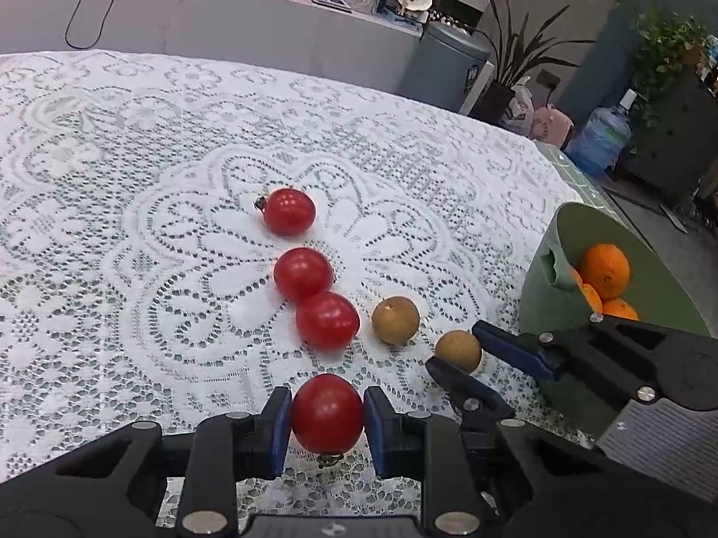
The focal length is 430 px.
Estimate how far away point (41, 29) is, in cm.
98.3
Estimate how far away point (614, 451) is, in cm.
12.2
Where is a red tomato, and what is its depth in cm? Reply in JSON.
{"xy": [325, 405], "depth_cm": 14.1}
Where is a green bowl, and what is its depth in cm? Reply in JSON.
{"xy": [552, 302], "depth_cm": 22.4}
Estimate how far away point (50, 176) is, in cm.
23.9
